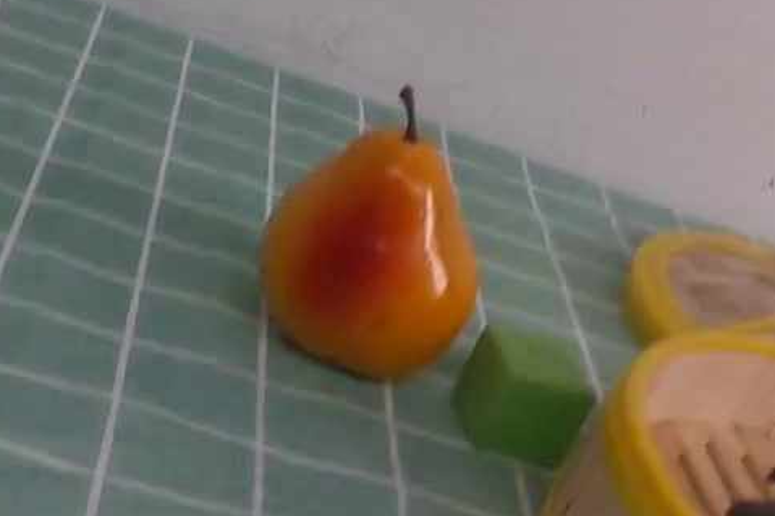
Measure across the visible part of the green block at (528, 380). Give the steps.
True span: about 4.5 cm
Edges: (506, 454), (542, 335)
Apparent span = sqrt((542 - 506)^2 + (454 - 335)^2) = 124 px
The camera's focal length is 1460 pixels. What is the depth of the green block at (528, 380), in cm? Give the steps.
Distance from the camera = focal length * true span / apparent span = 1460 * 4.5 / 124 = 53.0 cm
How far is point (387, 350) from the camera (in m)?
0.504
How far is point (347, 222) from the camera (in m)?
0.491
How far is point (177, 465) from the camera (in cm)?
43.2
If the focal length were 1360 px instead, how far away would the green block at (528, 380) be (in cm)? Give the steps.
Distance from the camera = focal length * true span / apparent span = 1360 * 4.5 / 124 = 49.4 cm
